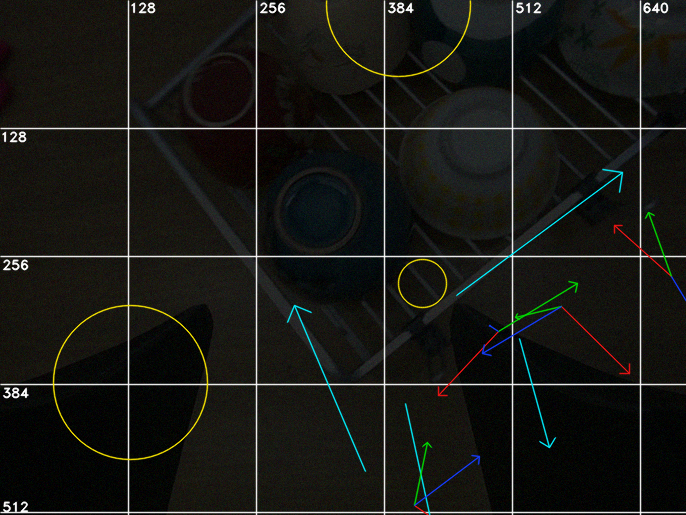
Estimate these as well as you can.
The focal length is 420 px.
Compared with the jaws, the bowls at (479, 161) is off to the right.
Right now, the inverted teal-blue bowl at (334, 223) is 136 mm from the gripper tips.
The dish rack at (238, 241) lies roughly 179 mm from the fingertips.
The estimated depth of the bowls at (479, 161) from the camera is 280 mm.
